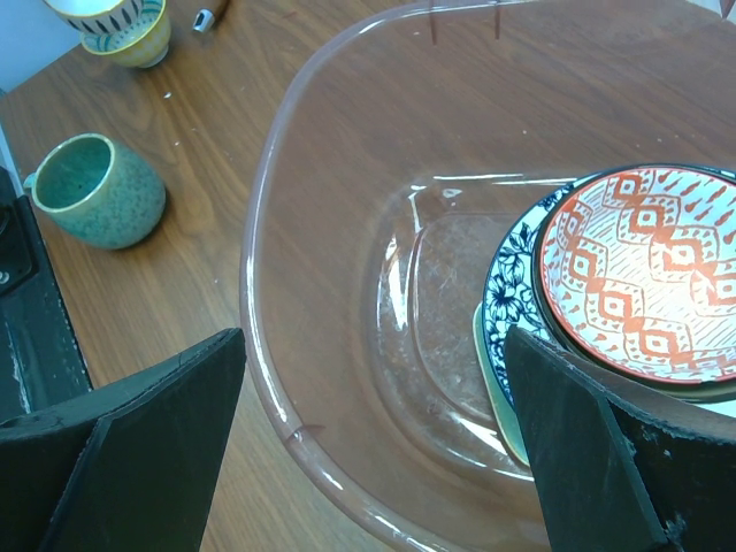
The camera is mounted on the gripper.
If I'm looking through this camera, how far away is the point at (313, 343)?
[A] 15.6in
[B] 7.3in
A
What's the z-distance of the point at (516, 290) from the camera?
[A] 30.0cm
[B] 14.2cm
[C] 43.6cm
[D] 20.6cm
A
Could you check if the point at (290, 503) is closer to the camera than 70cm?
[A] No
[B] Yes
B
